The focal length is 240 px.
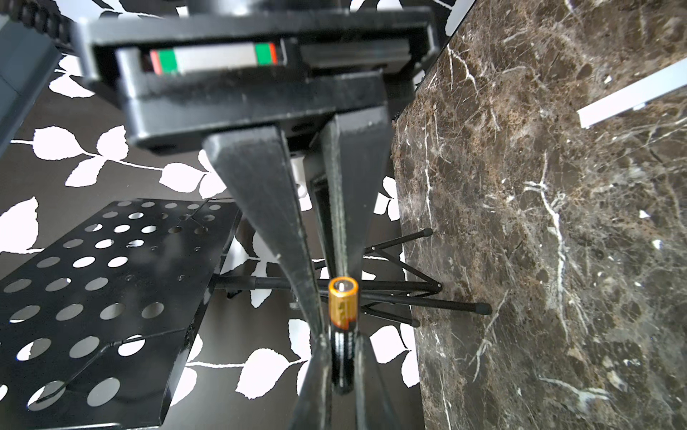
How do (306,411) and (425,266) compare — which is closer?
(306,411)

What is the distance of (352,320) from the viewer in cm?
8.4

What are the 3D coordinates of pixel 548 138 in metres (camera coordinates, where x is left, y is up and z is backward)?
(-0.294, 0.092, -0.334)

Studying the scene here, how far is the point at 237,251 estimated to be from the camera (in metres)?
0.570

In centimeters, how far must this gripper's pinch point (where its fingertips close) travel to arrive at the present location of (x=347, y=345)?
1.0

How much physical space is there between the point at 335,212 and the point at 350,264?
20mm

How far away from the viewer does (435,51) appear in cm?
7.8

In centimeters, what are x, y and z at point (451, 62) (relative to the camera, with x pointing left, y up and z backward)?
(-26.0, 31.3, -54.8)

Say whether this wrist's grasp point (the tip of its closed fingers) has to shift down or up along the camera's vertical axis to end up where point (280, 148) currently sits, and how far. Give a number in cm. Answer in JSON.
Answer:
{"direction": "up", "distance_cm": 6.6}

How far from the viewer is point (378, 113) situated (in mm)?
72

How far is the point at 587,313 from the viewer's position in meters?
0.276

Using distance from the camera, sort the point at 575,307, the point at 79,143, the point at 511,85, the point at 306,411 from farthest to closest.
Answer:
1. the point at 79,143
2. the point at 511,85
3. the point at 575,307
4. the point at 306,411

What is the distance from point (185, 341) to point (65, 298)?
0.187m

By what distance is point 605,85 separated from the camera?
279 millimetres

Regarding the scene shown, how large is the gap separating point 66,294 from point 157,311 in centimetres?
12.8

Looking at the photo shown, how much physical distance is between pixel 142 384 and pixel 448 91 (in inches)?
26.48

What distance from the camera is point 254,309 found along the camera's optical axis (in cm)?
53.8

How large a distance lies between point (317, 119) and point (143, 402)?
27.1 cm

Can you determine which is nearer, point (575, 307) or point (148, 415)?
point (148, 415)

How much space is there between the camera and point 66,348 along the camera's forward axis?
9.54 inches

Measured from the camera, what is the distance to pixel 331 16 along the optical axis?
65 millimetres

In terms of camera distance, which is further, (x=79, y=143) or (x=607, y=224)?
(x=79, y=143)

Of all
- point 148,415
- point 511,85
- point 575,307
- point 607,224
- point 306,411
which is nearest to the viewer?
point 306,411

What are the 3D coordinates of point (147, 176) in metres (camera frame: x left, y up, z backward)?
(0.454, 0.073, -0.578)

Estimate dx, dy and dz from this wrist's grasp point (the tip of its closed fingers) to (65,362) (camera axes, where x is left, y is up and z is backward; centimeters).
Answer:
(26.1, -8.8, -13.5)

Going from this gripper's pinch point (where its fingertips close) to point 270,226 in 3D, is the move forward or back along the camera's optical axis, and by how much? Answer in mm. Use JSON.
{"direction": "back", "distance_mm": 23}

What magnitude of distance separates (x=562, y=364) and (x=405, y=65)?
0.399 meters
